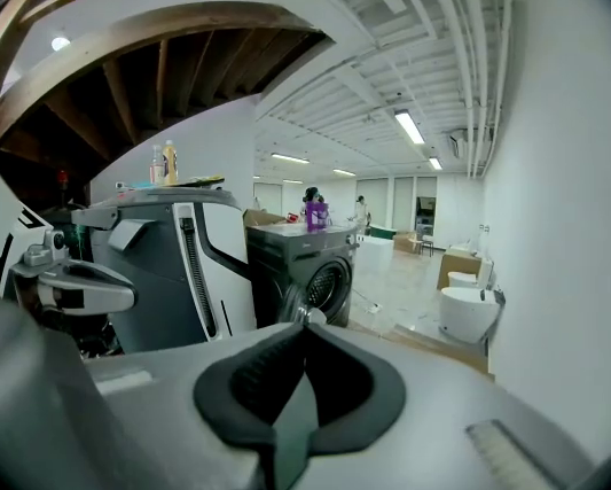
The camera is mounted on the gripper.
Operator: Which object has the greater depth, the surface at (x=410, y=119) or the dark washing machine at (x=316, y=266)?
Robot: It's the surface at (x=410, y=119).
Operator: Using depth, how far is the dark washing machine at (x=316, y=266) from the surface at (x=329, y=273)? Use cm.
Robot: It comes to 23.9 centimetres.
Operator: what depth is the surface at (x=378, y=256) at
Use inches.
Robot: About 131.3 inches.
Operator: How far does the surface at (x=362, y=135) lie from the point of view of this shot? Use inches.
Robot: 124.2 inches.
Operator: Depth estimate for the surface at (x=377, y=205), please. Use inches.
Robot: 210.0 inches or so.
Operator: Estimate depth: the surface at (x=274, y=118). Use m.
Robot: 2.553 metres.
